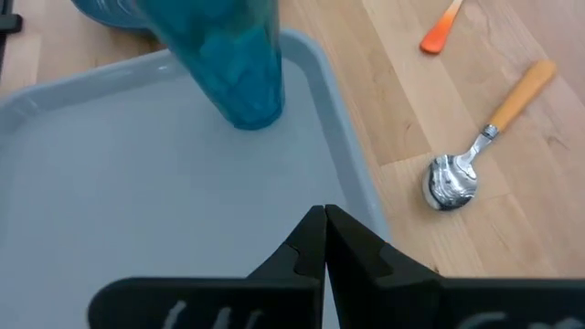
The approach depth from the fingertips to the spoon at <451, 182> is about 0.111 m.
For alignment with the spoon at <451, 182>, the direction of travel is right.
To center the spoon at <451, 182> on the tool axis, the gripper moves 0.109 m right and 0.035 m down.
